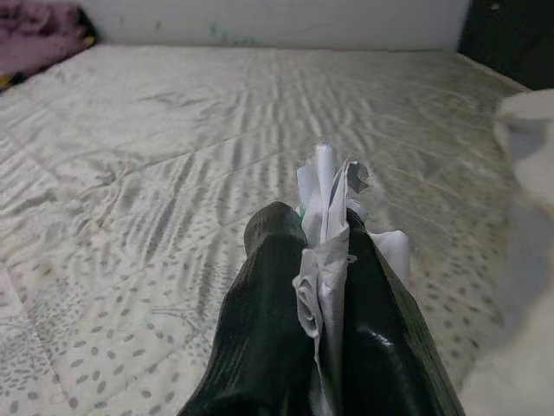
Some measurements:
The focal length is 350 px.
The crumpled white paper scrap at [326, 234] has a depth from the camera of 7.3 centimetres.
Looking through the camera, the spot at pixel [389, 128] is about 66.0 centimetres away.
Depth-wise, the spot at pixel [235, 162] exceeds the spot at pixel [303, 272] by 47.7 centimetres.
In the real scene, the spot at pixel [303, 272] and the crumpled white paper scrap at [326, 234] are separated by 1.4 centimetres, point to point.
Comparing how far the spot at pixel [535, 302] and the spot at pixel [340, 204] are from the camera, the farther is the spot at pixel [535, 302].
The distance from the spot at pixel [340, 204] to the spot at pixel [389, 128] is 63.4 centimetres.
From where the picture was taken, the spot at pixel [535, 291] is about 25.6 centimetres away.
